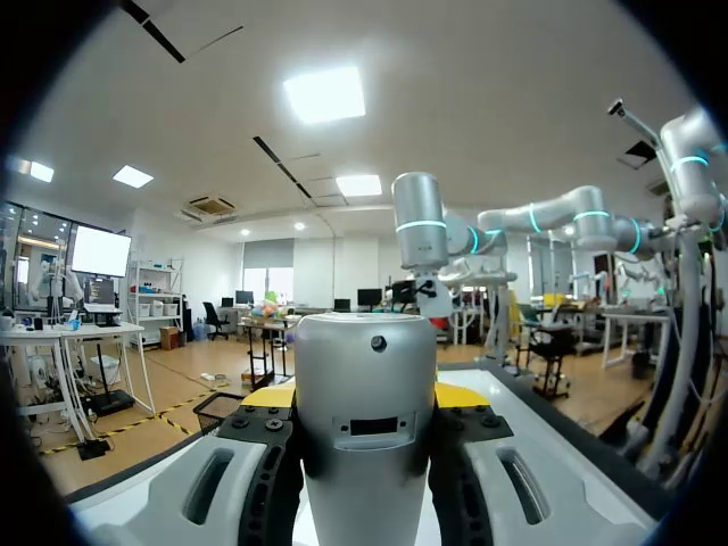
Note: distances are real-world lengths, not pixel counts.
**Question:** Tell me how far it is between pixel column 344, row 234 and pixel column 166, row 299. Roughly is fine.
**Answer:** 405 centimeters

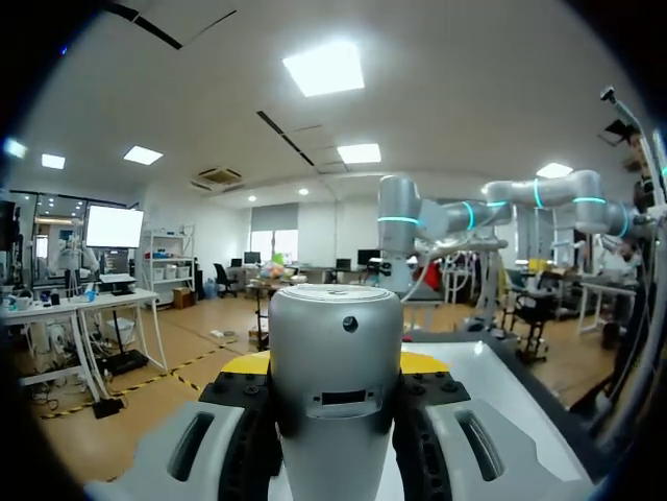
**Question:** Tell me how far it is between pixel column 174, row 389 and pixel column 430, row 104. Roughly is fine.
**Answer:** 359 centimeters

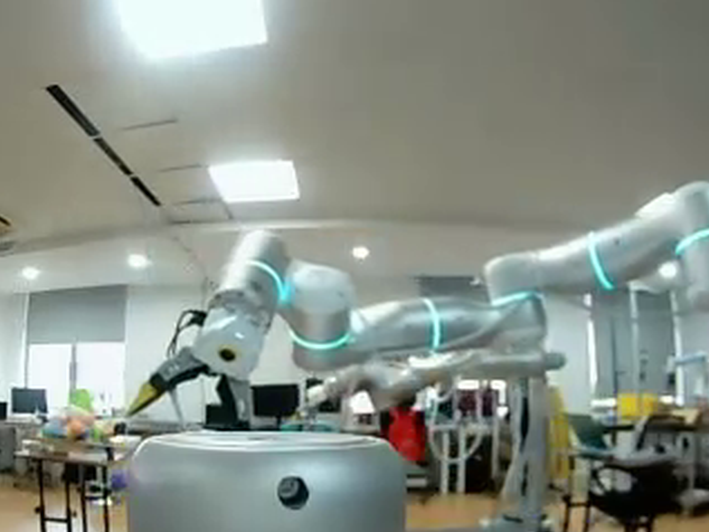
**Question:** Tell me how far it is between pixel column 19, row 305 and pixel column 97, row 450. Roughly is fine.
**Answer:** 422 centimeters

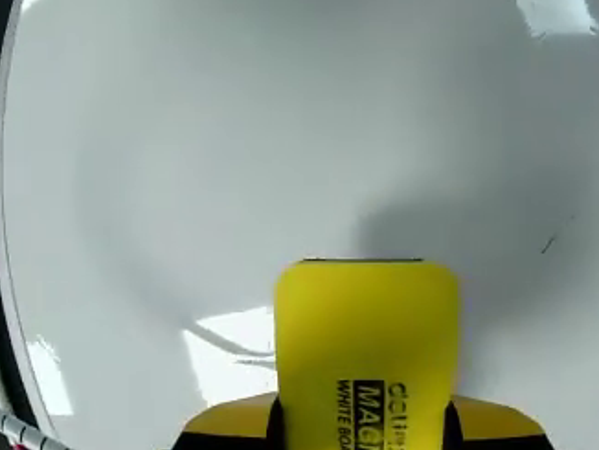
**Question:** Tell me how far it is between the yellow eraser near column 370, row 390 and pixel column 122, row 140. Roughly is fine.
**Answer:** 18 centimeters

